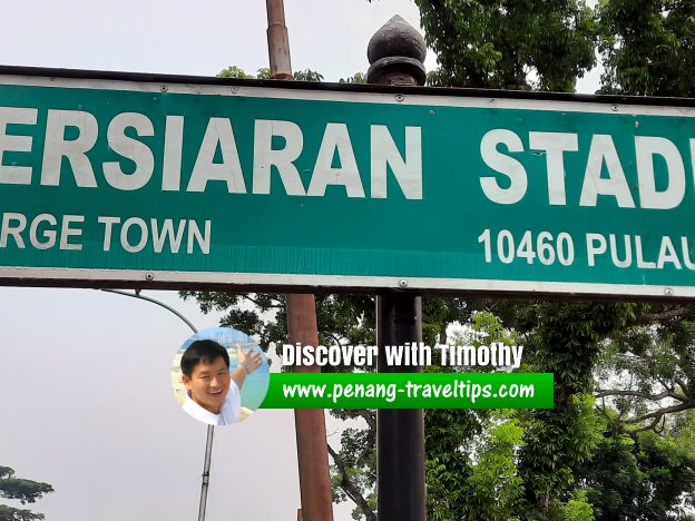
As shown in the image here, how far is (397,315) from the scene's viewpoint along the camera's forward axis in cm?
175

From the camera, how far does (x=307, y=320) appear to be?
3.87 meters

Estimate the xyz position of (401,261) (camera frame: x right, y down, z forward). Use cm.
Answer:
(12, 0, 175)

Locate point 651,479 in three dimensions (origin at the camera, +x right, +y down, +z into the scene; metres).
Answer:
(9.71, 7.00, 25.60)

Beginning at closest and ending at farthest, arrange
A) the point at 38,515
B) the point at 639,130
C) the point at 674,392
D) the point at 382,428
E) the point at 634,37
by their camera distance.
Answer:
the point at 382,428 < the point at 639,130 < the point at 634,37 < the point at 674,392 < the point at 38,515

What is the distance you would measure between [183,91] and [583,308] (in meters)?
11.0

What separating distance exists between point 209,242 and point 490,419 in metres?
11.2

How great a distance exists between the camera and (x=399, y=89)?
195 cm

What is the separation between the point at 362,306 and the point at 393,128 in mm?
11952

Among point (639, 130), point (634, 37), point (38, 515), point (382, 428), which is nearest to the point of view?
point (382, 428)

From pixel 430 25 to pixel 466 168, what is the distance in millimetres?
11585

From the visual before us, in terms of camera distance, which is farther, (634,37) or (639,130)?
(634,37)

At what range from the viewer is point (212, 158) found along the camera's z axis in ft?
6.14

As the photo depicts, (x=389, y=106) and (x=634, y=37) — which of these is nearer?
(x=389, y=106)

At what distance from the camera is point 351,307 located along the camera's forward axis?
14571 millimetres

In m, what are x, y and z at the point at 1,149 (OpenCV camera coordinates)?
(-0.77, -0.25, 1.85)

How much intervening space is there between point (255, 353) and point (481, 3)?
11.4 meters

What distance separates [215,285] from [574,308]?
11.1 metres

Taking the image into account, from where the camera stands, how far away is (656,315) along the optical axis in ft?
51.4

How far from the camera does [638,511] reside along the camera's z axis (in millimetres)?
24889

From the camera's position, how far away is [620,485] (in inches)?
966

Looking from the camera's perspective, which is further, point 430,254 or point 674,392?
point 674,392

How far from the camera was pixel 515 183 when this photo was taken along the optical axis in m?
1.87
